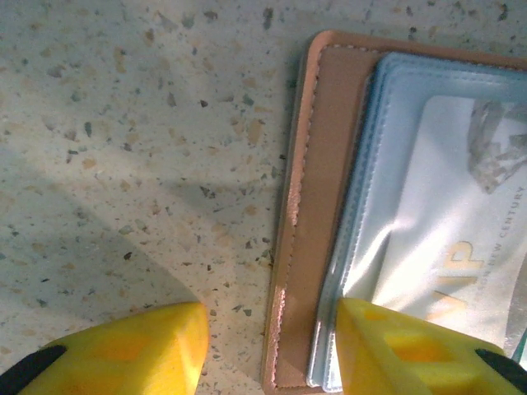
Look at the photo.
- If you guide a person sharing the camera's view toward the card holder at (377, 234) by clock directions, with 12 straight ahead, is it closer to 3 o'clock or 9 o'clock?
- 3 o'clock.
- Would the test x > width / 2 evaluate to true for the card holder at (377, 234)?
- Yes.
